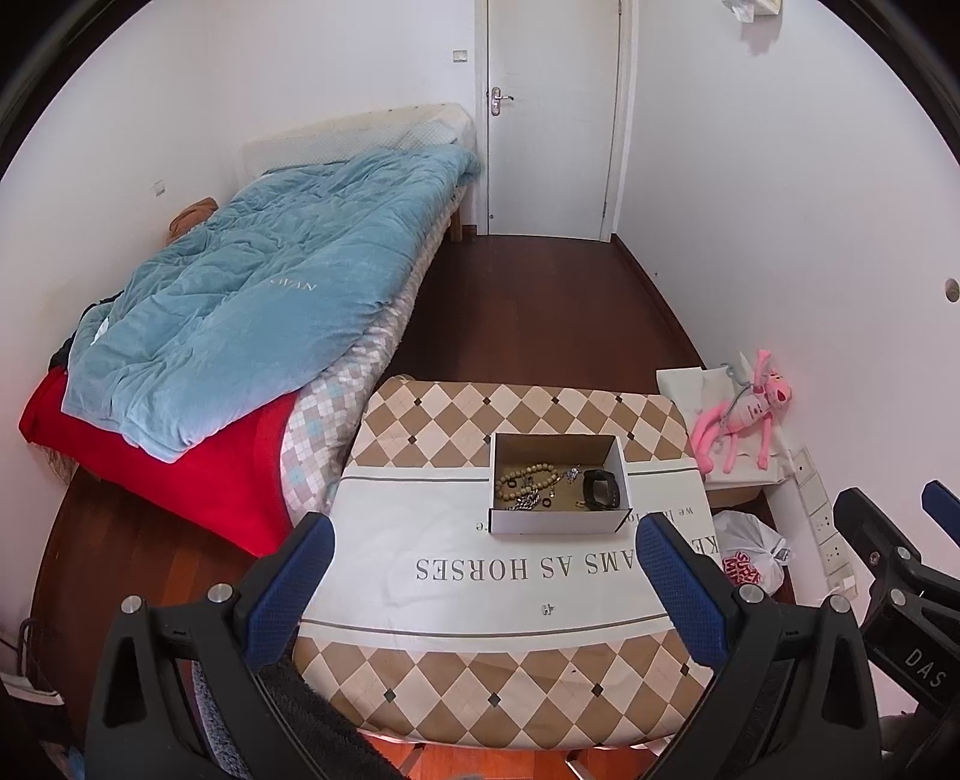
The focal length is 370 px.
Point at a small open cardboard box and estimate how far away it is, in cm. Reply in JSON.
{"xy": [557, 527], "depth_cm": 45.8}
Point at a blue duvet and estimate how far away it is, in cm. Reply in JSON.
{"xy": [258, 312], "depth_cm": 54.7}
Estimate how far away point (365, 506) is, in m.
0.50
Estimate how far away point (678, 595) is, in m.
0.08
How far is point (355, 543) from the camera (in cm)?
46.2
